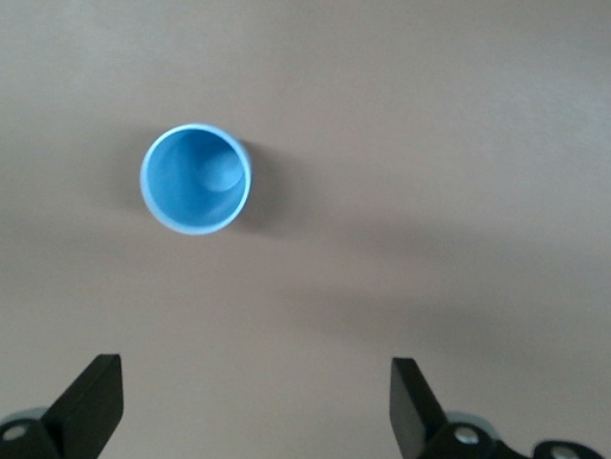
Operator: What's the move from fingertips to the cup at x=196, y=165, per gripper axis? (in millimeters) Reply in plain English.
Robot: Looks like 75 millimetres to the left, 61 millimetres up and 279 millimetres forward.
